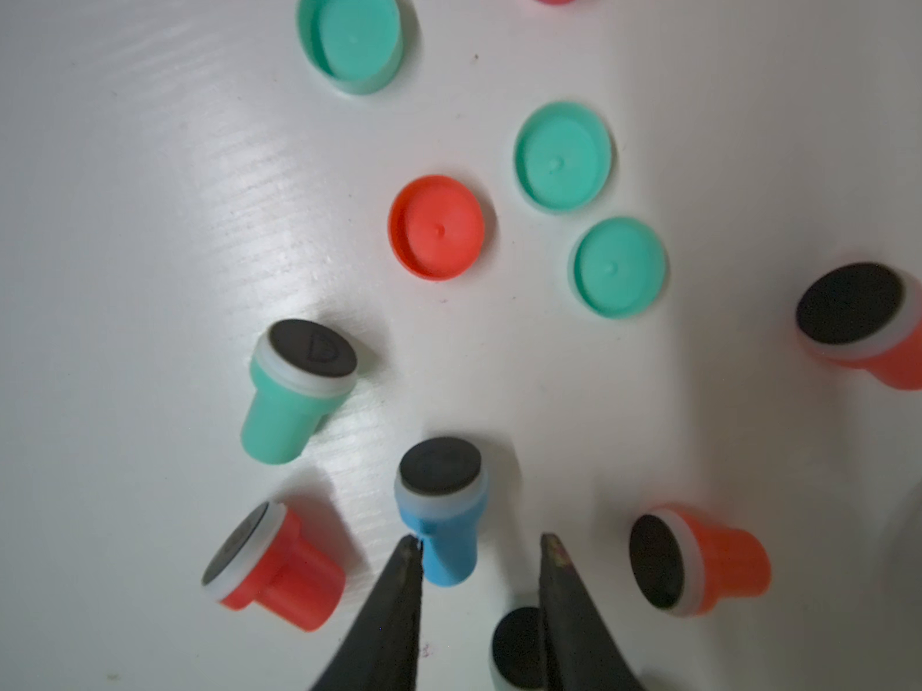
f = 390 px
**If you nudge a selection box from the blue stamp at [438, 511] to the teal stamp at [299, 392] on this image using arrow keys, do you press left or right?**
left

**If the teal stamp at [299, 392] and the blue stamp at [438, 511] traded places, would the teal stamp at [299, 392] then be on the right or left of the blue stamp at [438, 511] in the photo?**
right

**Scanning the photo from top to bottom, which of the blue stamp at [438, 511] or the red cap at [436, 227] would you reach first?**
the red cap

